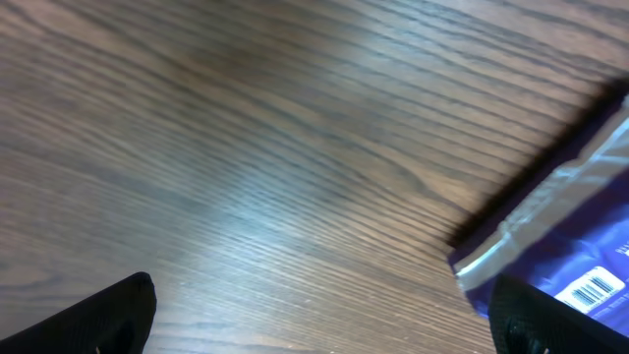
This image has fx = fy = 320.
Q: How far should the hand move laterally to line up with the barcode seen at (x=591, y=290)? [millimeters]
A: About 122 mm to the right, I think.
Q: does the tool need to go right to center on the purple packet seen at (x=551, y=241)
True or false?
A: true
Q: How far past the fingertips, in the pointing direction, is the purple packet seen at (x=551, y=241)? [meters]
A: That'd be 0.045 m.
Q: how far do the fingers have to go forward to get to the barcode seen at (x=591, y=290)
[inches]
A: Roughly 1.3 in ahead of the tips.
